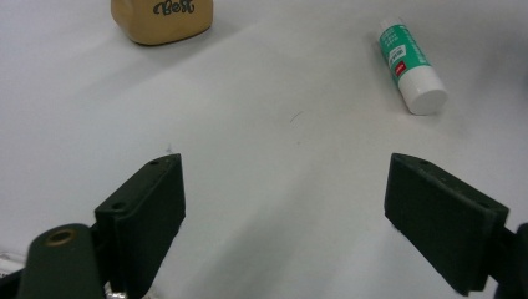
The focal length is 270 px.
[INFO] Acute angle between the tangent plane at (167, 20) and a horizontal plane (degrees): 86°
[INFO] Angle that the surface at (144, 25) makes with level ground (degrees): 89°
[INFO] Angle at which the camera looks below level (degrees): 54°
